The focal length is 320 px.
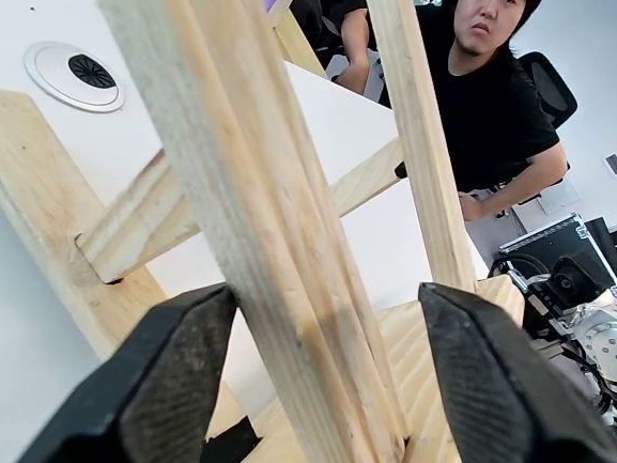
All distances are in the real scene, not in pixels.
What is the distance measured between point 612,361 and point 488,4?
88.1cm

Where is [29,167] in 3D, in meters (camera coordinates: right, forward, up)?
(-0.145, 0.178, 0.033)

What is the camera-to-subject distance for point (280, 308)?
8.5 cm

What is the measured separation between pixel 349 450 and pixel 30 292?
0.175 metres

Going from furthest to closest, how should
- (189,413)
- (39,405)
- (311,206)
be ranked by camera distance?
(39,405)
(311,206)
(189,413)

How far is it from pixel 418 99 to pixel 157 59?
0.117m

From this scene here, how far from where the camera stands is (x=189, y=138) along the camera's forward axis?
0.266 ft

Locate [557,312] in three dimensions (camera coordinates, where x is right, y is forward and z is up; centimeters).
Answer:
(25.8, 32.0, -8.4)

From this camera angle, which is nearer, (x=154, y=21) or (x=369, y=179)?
(x=154, y=21)

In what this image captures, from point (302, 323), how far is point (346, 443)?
0.039 meters

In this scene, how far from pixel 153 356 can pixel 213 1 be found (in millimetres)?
84

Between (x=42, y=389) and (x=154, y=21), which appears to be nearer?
(x=154, y=21)

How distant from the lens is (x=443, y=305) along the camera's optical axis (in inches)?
3.00

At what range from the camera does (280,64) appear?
0.336 feet

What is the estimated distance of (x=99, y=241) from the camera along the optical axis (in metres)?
0.158

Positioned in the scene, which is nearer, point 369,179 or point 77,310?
point 77,310

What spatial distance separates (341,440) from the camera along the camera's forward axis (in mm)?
89

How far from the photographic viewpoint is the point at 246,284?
8.7 cm

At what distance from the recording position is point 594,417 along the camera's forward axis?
0.145 ft

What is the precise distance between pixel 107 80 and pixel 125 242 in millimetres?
189

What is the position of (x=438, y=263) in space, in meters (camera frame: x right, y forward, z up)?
(0.068, 0.164, -0.017)

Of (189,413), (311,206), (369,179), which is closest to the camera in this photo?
(189,413)

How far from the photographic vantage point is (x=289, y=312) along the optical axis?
85mm
